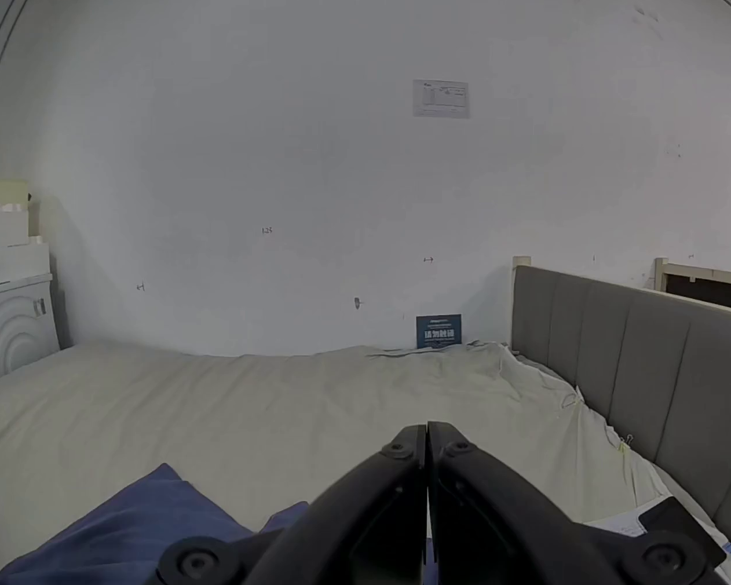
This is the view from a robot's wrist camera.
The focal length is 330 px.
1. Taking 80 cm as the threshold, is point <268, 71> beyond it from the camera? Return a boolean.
True
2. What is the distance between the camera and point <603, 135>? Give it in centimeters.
~109.0 cm
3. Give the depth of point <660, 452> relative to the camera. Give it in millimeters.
~351 mm
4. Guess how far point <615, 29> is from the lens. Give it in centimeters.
~97.3 cm
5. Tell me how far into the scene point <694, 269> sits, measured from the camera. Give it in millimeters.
~937 mm
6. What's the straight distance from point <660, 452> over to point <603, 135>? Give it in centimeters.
~136.3 cm
